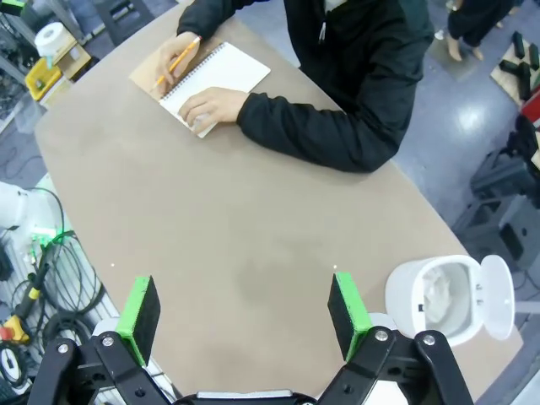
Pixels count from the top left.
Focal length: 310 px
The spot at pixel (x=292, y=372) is 0 cm above the table.
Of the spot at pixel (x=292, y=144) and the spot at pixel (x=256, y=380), the spot at pixel (x=256, y=380) is lower.
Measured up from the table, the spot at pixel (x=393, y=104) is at 10 cm.
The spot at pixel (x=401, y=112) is 9 cm above the table.
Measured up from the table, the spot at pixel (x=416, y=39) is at 17 cm.
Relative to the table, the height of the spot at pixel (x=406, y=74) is 13 cm.
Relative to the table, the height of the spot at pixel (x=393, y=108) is 10 cm.
